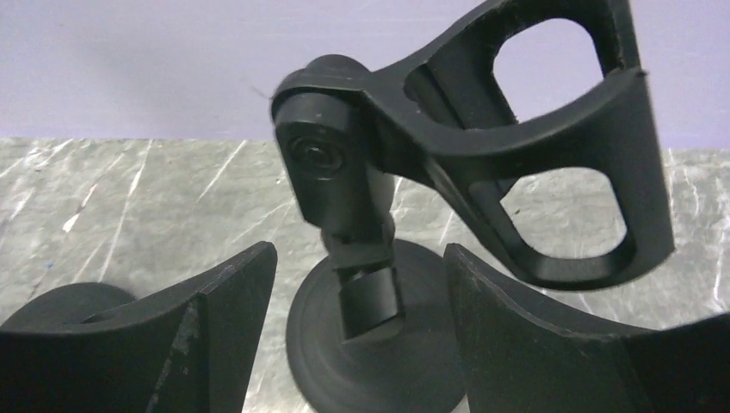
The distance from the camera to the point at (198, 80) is 281 millimetres.
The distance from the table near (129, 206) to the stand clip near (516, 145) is 332 millimetres.
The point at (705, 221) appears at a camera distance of 242 millimetres.
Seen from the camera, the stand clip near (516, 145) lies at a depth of 50 millimetres.
